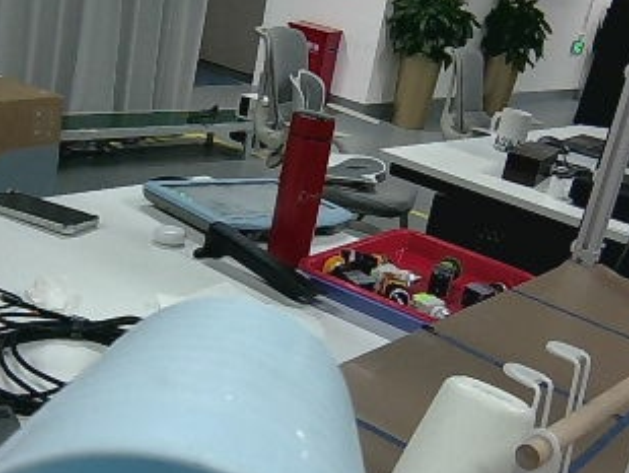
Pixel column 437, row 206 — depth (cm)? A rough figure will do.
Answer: roughly 223 cm
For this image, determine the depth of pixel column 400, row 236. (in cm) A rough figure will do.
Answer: roughly 147 cm
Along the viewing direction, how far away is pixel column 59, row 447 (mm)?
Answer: roughly 129 mm
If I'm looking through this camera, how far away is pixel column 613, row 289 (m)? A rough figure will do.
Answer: roughly 1.32 m
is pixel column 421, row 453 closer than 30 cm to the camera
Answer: no
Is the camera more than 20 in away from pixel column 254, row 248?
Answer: yes
